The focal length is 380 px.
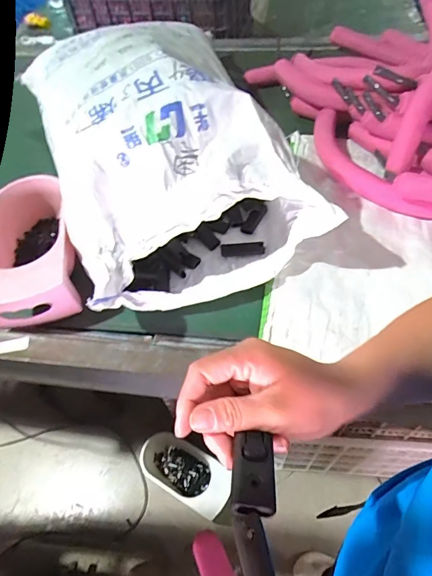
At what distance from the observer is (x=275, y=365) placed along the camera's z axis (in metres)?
0.261

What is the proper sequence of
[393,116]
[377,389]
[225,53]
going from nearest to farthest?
[377,389]
[393,116]
[225,53]

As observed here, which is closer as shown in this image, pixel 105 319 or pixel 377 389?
pixel 377 389

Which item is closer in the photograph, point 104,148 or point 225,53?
point 104,148

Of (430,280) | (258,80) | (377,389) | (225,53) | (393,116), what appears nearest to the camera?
(377,389)

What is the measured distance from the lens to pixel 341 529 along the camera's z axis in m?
1.104

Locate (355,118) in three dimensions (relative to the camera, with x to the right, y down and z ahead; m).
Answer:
(0.315, -0.383, 0.866)

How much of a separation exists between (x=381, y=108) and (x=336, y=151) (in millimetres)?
133

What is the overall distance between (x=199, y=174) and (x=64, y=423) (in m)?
1.161

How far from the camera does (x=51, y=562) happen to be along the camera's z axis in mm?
987

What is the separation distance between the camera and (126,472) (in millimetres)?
1236

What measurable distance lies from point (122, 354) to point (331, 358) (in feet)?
1.018

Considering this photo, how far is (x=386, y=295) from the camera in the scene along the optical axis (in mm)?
619

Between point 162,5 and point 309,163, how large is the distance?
33.00 inches

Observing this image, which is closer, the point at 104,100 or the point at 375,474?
the point at 104,100

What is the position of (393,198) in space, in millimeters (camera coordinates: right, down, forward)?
(323, -164, 700)

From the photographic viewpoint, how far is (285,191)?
23.42 inches

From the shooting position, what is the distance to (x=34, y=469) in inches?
50.19

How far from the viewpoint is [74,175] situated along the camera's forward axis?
1.943 feet

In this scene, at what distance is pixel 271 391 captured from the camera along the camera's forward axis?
0.841 ft

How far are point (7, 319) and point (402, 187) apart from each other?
2.283 ft

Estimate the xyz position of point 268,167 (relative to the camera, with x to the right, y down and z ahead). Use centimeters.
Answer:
(8.1, -18.8, 59.7)
